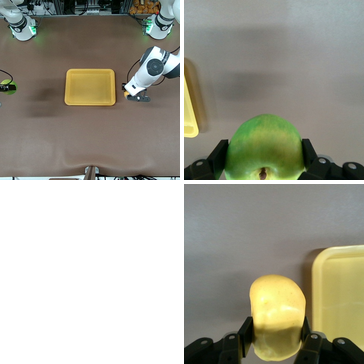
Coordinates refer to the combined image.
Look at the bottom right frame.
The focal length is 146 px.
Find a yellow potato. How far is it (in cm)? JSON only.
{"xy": [276, 315], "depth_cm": 12.9}
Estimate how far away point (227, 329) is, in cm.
25.6
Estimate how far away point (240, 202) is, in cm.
21.2
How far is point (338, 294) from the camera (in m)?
0.259
